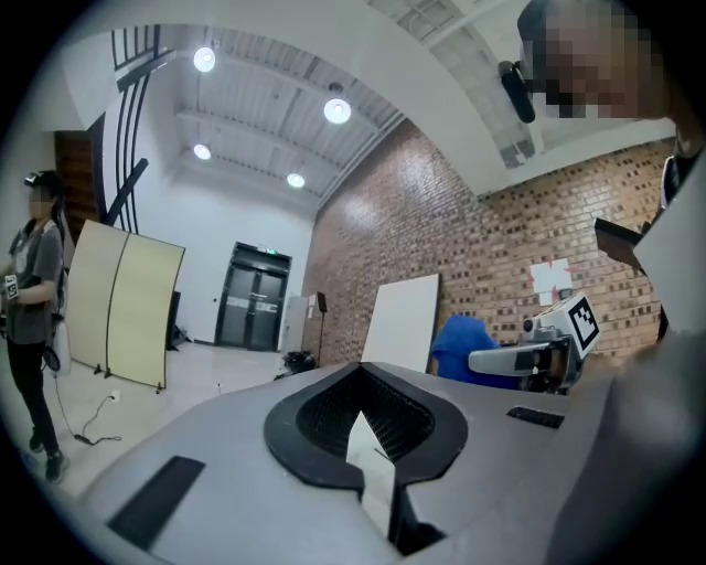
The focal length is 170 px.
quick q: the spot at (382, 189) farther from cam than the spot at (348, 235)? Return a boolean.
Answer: false
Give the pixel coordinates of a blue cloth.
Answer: (464, 347)
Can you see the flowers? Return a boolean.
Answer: false
